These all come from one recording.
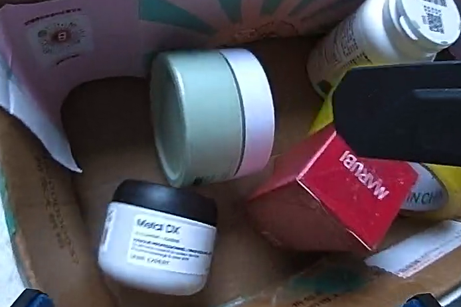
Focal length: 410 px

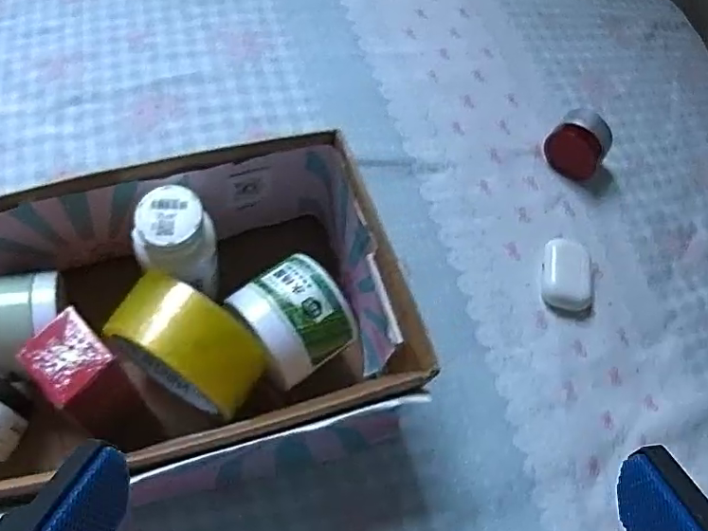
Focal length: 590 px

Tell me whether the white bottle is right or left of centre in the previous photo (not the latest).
right

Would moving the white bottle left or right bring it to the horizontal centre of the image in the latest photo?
right

